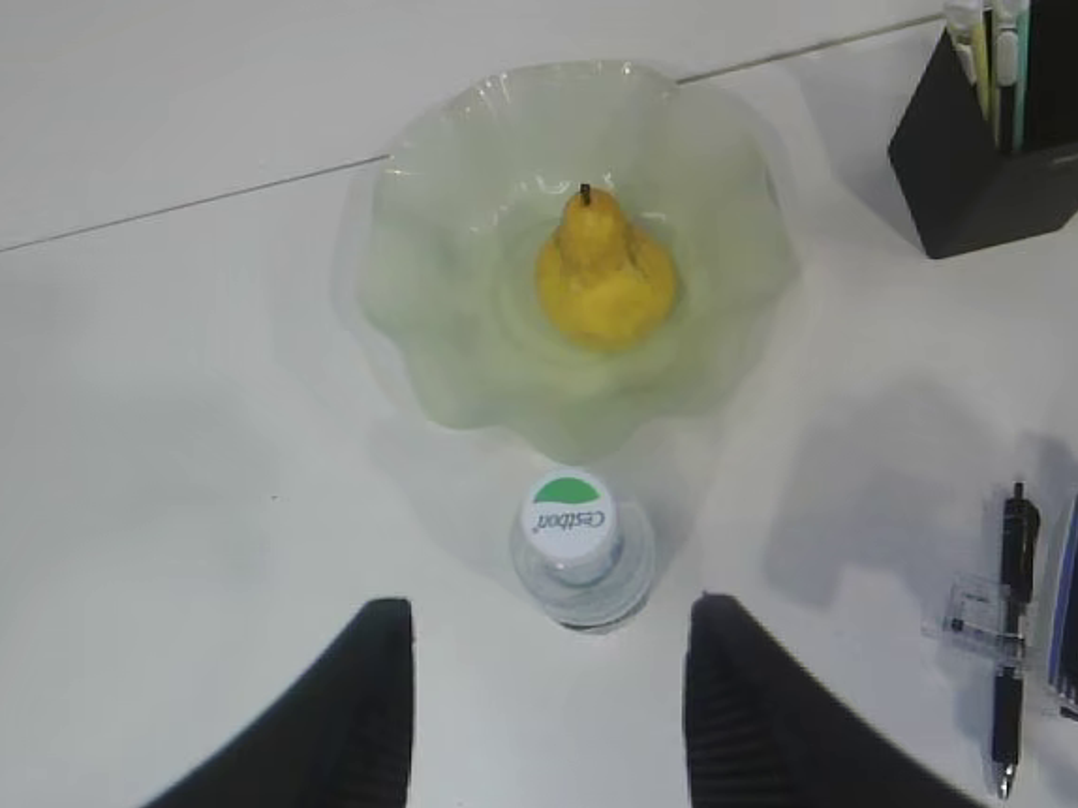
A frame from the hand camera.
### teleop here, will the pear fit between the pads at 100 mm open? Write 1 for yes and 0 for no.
1

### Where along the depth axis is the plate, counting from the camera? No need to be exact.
About 491 mm

